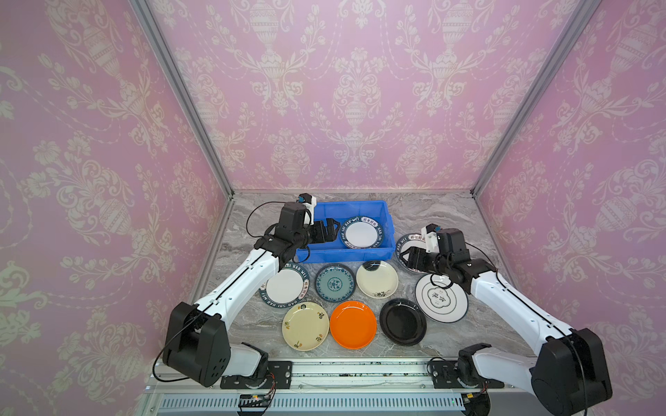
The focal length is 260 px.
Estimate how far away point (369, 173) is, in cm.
119.4
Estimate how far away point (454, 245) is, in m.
0.65
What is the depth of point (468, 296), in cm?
89.7
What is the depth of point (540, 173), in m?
0.89
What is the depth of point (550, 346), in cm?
41.0
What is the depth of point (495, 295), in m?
0.53
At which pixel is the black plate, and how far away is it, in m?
(403, 323), 1.136 m
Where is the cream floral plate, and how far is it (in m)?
(305, 325), 0.848 m
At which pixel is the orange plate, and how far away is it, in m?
(353, 324), 0.830 m
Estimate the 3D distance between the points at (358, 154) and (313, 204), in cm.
44.6
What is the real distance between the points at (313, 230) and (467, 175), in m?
0.86
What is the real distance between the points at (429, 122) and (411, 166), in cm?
22.1
